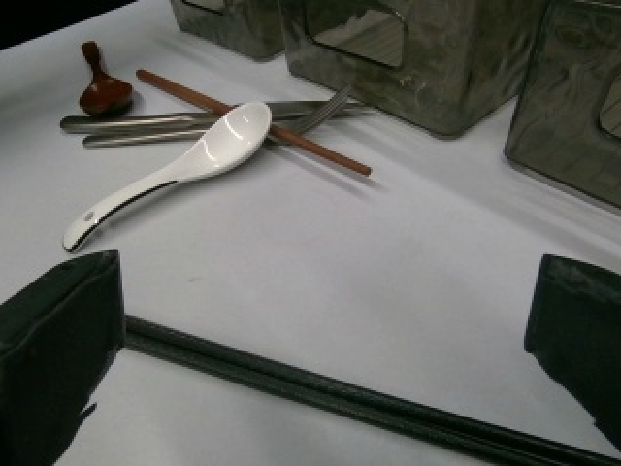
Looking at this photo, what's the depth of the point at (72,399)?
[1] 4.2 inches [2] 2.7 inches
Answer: 2
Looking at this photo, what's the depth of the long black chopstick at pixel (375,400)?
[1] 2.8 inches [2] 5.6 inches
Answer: 2
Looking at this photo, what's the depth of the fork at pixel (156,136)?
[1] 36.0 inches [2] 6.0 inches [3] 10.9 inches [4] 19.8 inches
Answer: 3
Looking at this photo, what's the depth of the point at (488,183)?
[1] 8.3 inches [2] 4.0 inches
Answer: 1
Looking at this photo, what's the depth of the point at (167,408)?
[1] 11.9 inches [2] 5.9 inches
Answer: 2
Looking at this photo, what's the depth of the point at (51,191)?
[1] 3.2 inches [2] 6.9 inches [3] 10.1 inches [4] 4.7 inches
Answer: 3
